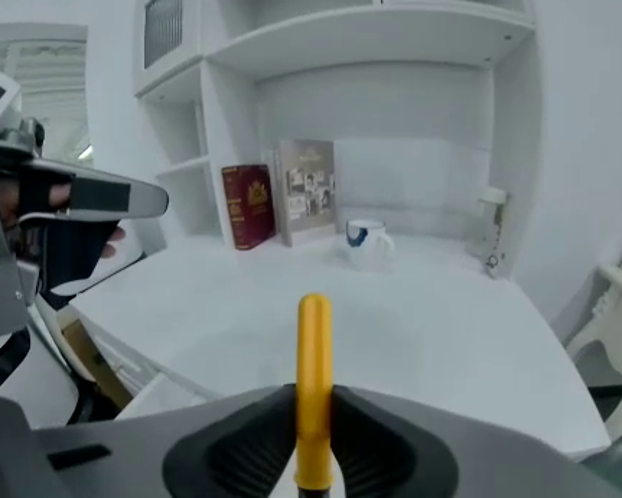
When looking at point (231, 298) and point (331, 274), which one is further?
point (331, 274)

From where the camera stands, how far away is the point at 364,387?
0.197 m

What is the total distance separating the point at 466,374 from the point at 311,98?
761mm

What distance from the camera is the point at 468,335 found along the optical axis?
0.248 meters

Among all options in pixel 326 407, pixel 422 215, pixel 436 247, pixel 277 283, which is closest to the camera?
pixel 326 407

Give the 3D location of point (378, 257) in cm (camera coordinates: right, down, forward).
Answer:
(13.2, 1.5, 41.4)

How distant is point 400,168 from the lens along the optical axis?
0.607 m

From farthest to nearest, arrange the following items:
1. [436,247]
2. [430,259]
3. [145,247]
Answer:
[145,247], [436,247], [430,259]

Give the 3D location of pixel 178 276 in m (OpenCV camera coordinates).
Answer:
(-0.321, 0.060, 0.478)

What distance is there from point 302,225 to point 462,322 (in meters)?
0.450

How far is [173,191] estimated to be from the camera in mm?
690

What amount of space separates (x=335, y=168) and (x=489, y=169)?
1.494 feet

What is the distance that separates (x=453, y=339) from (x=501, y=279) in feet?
0.859

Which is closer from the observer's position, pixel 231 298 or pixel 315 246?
pixel 231 298

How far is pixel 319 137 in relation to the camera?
2.148ft

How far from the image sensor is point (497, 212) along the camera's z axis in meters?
0.437

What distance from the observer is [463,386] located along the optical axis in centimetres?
17.9

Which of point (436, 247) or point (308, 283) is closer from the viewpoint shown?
point (308, 283)

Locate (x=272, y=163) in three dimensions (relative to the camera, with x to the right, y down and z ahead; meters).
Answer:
(-0.132, -0.292, 0.727)

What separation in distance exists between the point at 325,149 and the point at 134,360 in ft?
2.146

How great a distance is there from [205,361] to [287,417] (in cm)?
20.4

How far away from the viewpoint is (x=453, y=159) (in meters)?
0.544

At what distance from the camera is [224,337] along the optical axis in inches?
11.07
